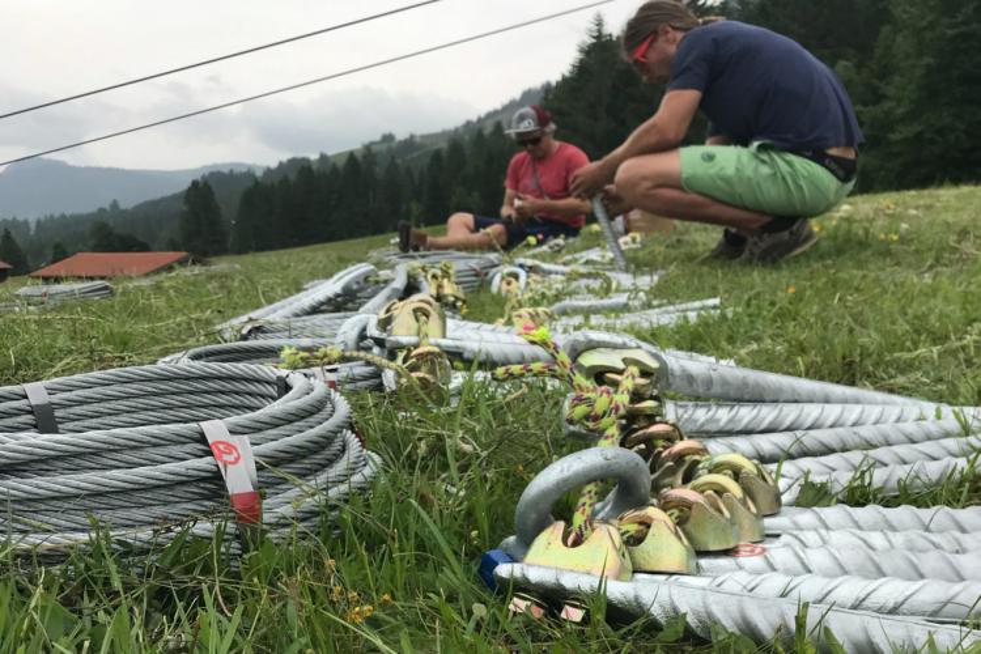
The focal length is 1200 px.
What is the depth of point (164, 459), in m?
1.402
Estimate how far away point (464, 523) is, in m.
1.436
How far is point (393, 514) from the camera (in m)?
1.407
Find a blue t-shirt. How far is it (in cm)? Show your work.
Location: (764, 89)
Edge pixels: (678, 47), (863, 139)
Span in the image = sqrt((863 - 678)^2 + (139 - 47)^2) = 207 px
Actual span ≈ 61.5 cm
Depth = focal length * actual span / span in the image = 1200 * 61.5 / 207 = 356.5 cm
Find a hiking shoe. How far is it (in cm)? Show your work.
Location: (780, 243)
Edge pixels: (739, 258), (814, 232)
Span in the image = sqrt((814 - 739)^2 + (258 - 232)^2) = 79 px
Actual span ≈ 24.4 cm
Depth = focal length * actual span / span in the image = 1200 * 24.4 / 79 = 370.6 cm
